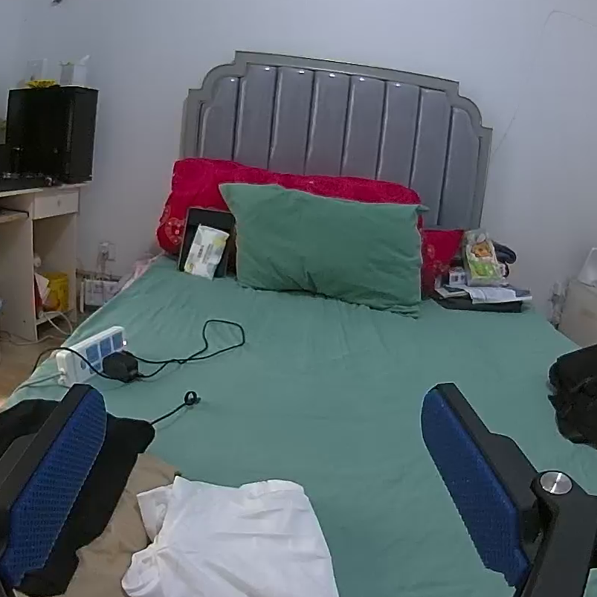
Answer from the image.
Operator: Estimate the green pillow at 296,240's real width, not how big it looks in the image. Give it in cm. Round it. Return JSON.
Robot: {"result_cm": 31}
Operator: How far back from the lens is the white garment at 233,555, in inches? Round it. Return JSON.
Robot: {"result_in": 17}
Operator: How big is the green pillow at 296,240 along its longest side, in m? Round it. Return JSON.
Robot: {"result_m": 0.62}
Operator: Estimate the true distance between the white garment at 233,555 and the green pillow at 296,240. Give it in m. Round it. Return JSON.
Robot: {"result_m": 1.14}
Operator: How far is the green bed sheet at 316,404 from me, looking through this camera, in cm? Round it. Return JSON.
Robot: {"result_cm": 85}
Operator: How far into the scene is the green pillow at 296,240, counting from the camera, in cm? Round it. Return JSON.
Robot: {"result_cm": 149}
